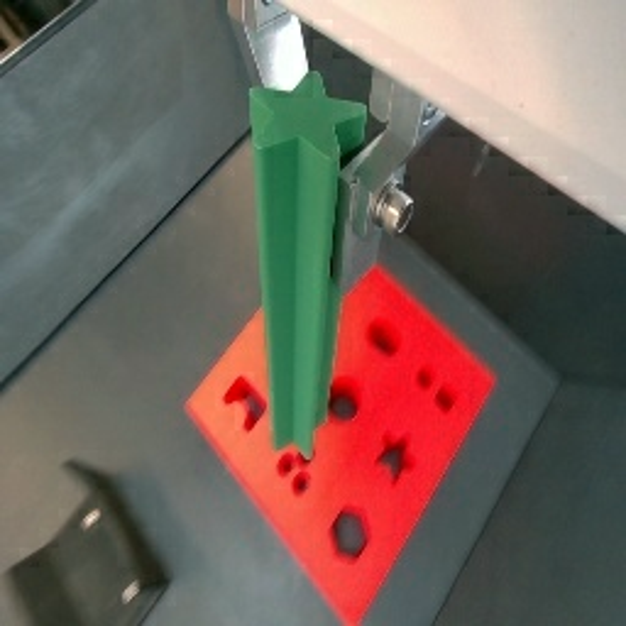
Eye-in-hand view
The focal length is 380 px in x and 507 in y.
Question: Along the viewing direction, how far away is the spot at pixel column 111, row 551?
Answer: 401 millimeters.

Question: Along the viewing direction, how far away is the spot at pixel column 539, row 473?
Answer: 387 millimeters.

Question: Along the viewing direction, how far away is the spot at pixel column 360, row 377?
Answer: 401 millimeters.

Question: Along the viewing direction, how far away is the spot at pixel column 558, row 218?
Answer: 362 millimeters.

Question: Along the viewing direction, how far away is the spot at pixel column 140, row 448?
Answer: 441 millimeters.

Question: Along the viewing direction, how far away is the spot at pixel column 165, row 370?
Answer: 471 millimeters.

